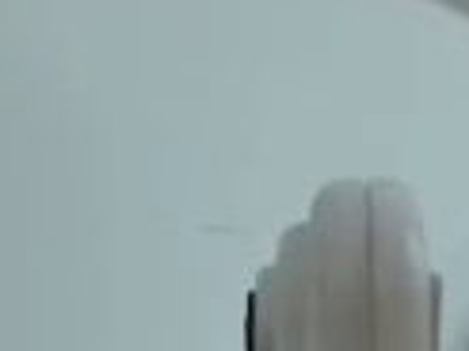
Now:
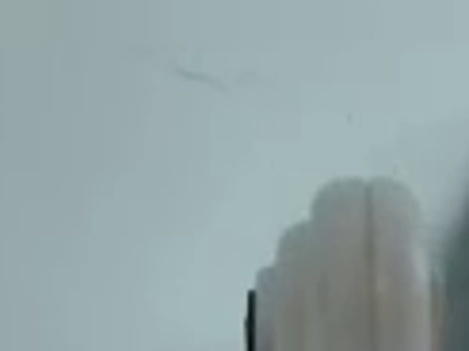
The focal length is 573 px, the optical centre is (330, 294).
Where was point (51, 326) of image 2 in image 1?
out of view
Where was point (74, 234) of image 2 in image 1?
out of view
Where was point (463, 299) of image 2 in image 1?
out of view
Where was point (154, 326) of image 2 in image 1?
out of view
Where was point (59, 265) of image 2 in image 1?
out of view
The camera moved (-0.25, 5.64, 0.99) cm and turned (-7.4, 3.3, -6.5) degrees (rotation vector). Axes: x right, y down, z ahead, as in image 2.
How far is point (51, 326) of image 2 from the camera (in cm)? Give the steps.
Match in image 1: out of view, so can't triangulate
Depth: about 47.2 cm
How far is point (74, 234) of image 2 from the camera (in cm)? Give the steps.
Match in image 1: out of view, so can't triangulate
Depth: about 46.3 cm
